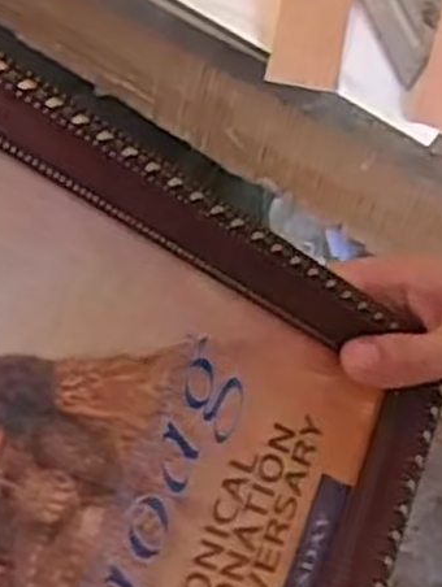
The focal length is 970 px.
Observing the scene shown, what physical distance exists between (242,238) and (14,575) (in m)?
0.14

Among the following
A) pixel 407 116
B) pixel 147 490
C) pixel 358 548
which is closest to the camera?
pixel 147 490

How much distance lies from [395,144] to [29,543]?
0.61m

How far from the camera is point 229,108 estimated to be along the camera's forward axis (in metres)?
0.98

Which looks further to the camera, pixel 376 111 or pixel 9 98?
pixel 376 111

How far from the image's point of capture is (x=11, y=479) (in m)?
0.33

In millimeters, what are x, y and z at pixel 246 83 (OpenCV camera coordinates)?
(25, -207, 940)

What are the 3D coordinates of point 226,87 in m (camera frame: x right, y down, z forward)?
(0.006, -0.208, 0.962)

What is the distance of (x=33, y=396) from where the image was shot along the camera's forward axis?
1.092 ft

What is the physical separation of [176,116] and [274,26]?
0.21 meters

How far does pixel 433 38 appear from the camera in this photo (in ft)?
2.98

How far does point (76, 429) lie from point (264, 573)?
11.4 cm

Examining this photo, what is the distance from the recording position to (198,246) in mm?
361

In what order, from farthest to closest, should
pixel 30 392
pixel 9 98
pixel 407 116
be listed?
1. pixel 407 116
2. pixel 30 392
3. pixel 9 98

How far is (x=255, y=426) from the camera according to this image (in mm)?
401

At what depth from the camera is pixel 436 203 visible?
2.976ft

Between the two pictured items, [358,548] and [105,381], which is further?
[358,548]

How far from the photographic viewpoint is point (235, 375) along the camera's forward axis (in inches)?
15.35

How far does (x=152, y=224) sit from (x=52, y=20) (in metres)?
0.79

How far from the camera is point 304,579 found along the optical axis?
427 mm

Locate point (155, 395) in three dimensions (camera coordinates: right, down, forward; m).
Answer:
(-0.025, 0.037, 0.367)

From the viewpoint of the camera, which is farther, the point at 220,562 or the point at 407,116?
the point at 407,116

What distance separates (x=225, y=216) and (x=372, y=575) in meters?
0.18
